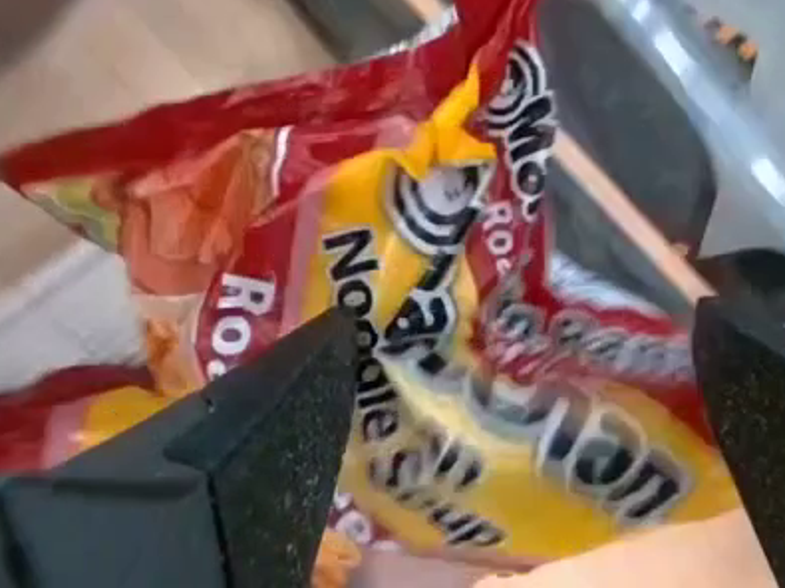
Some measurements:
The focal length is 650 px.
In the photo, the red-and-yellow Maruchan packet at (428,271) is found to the left of the gripper.
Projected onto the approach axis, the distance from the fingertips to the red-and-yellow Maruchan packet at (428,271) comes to 0.007 m.
